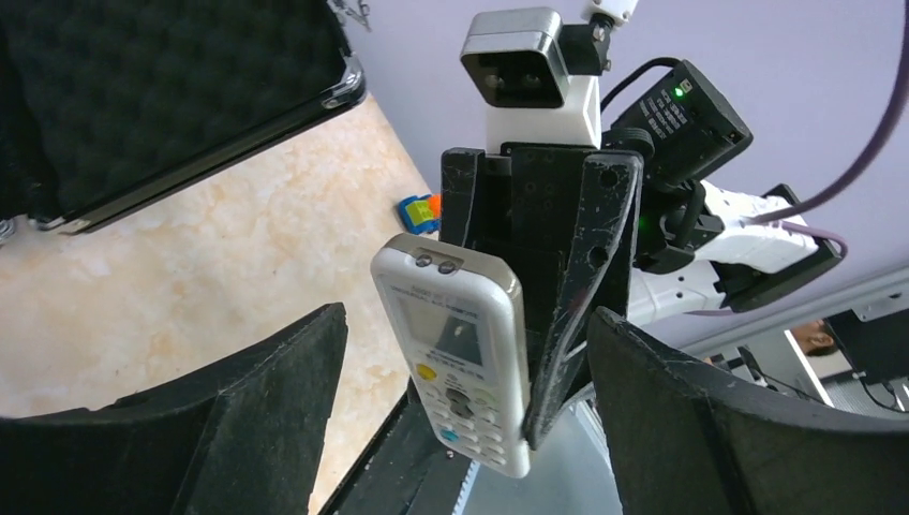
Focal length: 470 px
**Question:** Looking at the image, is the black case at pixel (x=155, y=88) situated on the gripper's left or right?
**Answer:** Left, as far as I can tell.

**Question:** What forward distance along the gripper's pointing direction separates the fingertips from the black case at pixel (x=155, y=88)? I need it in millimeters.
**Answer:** 177 millimeters forward.

